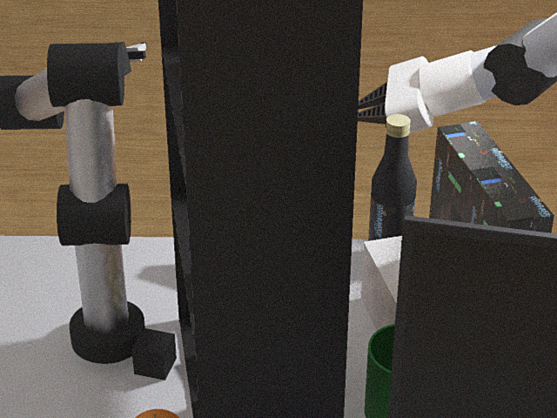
[INFO] point column 26, row 221 or the bottle at pixel column 392, row 183 in front: the bottle at pixel column 392, row 183
[INFO] camera range to the cube at pixel column 154, row 353: 139 centimetres
[INFO] farther from camera (point column 71, row 252 vs point column 358, row 231): point column 358, row 231
[INFO] point column 211, row 128 z distance from camera: 100 centimetres
[INFO] which farther point column 284, row 11 vs point column 355, row 343: point column 355, row 343
[INFO] lens-to-point column 34, row 373 distance: 142 centimetres
